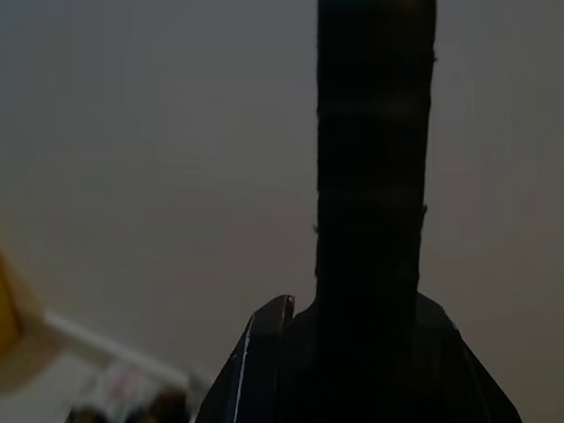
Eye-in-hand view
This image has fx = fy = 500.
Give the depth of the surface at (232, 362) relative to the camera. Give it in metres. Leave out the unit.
0.079
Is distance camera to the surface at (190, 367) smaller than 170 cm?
yes
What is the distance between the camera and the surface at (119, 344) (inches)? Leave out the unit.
37.7
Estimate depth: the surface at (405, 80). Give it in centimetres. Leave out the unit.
6.3
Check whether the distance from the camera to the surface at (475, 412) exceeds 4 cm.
yes
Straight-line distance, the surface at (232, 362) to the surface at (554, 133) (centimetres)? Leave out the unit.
41.6
